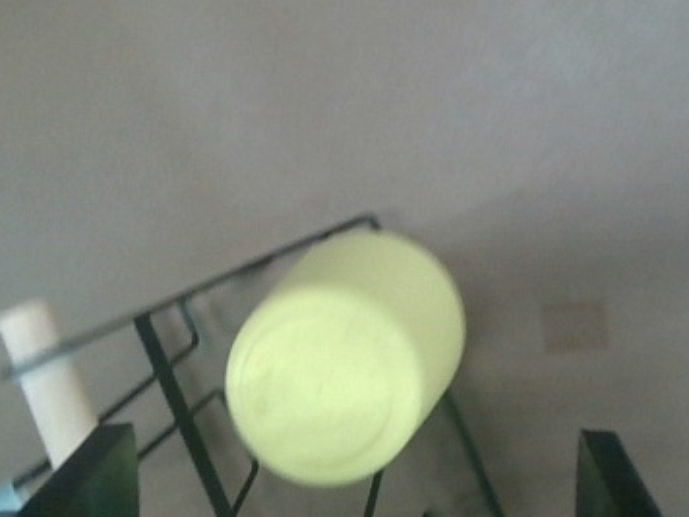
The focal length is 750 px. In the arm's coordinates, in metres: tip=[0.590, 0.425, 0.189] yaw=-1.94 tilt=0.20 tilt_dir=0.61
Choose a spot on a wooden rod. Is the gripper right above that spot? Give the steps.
Wooden rod: at (60, 399)
Where the gripper would land: (395, 395)
Offset right in the image: about -0.082 m
Offset up in the image: about 0.002 m
Image right, in the arm's axes = (cos(yaw), sin(yaw)) = (cos(-1.94), sin(-1.94)) = (-0.361, -0.933)
Image up, in the arm's axes = (-sin(yaw), cos(yaw)) = (0.933, -0.361)
Move = offset right * image right + offset up * image up = -0.082 * (-0.361, -0.933) + 0.002 * (0.933, -0.361) = (0.031, 0.076) m
Target = tip + move = (0.590, 0.425) + (0.031, 0.076) = (0.621, 0.501) m
Distance to move = sqrt(0.031^2 + 0.076^2) = 0.082 m
Lined up (within 0.02 m)? 0.082 >= 0.02, so no
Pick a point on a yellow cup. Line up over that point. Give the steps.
Yellow cup: at (345, 357)
Where the gripper would land: (395, 395)
Offset right in the image: about -0.013 m
Offset up in the image: about 0.010 m
Image right, in the arm's axes = (cos(yaw), sin(yaw)) = (cos(-1.94), sin(-1.94)) = (-0.361, -0.933)
Image up, in the arm's axes = (-sin(yaw), cos(yaw)) = (0.933, -0.361)
Move = offset right * image right + offset up * image up = -0.013 * (-0.361, -0.933) + 0.010 * (0.933, -0.361) = (0.014, 0.009) m
Target = tip + move = (0.590, 0.425) + (0.014, 0.009) = (0.604, 0.434) m
Distance to move = sqrt(0.014^2 + 0.009^2) = 0.017 m
Lined up to begin with (within 0.02 m)? 0.017 < 0.02, so yes
